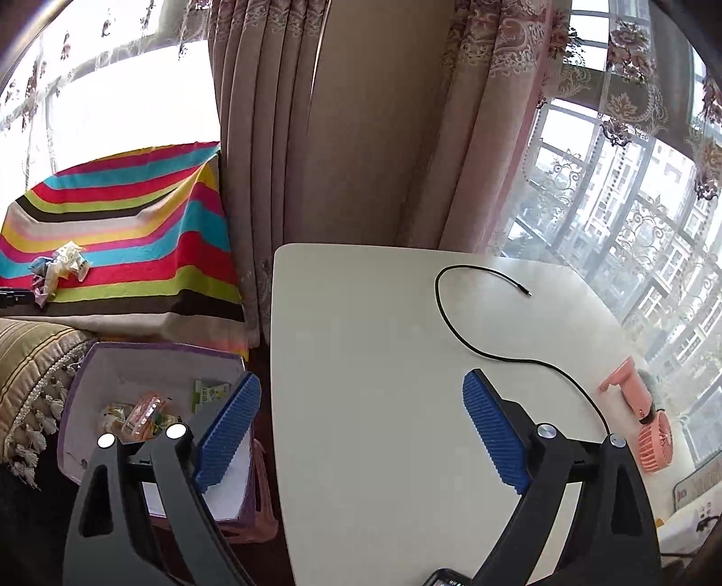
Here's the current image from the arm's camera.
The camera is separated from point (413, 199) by 0.73 m.
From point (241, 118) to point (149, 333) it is 0.47 m.
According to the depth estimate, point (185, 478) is 0.05 m from the camera.
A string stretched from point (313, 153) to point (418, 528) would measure 0.72 m.
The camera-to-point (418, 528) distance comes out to 0.15 m.
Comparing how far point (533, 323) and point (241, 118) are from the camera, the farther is point (241, 118).
